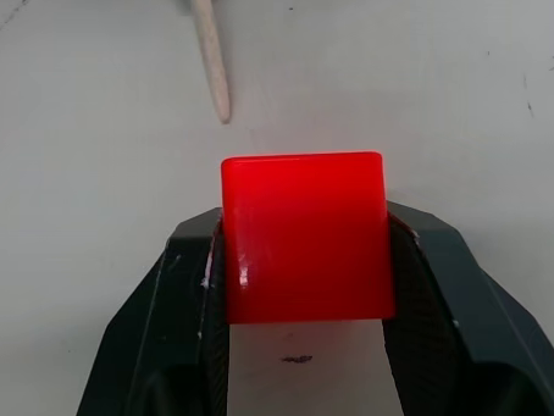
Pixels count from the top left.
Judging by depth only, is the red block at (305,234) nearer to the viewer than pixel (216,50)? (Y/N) Y
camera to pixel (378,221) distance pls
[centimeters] Roughly 8.2 cm.
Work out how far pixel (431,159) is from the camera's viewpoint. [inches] Roughly 4.4 in from the viewpoint.
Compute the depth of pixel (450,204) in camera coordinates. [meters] Around 0.109 m.
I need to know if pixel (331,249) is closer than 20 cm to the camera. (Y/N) Y
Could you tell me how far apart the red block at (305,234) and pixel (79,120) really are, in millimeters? Estimated: 66 mm.
